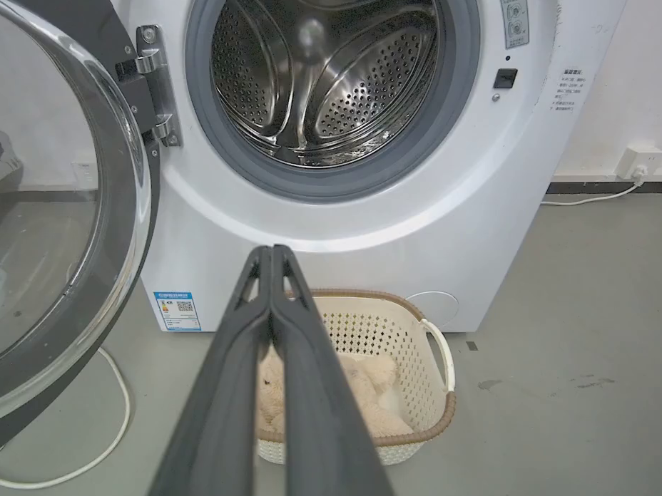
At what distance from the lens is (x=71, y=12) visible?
24.5 centimetres

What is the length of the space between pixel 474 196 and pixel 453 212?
0.034 metres

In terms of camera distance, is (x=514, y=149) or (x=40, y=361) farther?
(x=514, y=149)

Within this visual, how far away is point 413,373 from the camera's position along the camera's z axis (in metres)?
0.572

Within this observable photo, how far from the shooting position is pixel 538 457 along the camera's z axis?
56.5cm

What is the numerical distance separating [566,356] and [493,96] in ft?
1.755

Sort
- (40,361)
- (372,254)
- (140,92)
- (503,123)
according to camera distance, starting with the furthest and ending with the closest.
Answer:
(372,254) > (503,123) > (140,92) > (40,361)

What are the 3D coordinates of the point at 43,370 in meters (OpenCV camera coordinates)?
(-0.215, 0.094, 0.233)

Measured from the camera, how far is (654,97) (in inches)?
39.32

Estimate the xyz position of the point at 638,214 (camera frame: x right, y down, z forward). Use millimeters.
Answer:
(886, -99, 1101)

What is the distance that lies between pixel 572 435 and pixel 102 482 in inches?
28.58

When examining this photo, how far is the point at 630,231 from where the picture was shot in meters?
1.035

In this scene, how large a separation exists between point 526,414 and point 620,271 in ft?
1.684

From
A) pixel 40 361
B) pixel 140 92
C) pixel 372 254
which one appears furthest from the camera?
pixel 372 254

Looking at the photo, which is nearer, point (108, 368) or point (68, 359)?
point (68, 359)

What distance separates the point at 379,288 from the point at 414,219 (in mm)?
137

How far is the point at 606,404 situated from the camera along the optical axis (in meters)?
0.641

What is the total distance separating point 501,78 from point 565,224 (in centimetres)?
79.0

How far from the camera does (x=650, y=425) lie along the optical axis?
2.012 feet

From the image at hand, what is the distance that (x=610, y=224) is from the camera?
3.476ft

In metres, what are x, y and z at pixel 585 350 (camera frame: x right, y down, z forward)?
(0.481, 0.196, 0.727)

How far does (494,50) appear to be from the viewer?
402mm

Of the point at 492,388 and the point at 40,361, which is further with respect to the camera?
the point at 492,388
